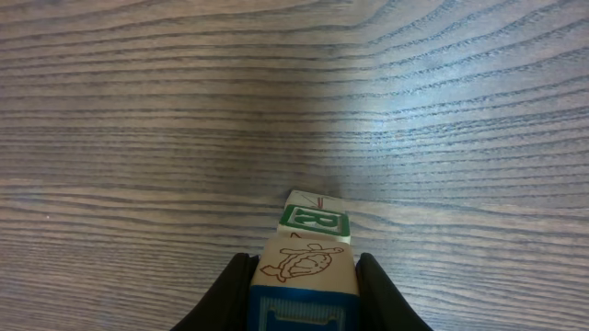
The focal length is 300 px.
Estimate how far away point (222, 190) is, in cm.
18.5
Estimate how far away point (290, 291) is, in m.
0.078
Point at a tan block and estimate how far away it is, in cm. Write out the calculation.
Location: (304, 263)
Opposite edges: (261, 260), (354, 269)
Apparent span = sqrt((354 - 261)^2 + (269 - 260)^2) = 93 px
True span: about 2.8 cm
Depth = focal length * true span / apparent span = 300 * 2.8 / 93 = 9.0 cm
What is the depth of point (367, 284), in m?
0.075
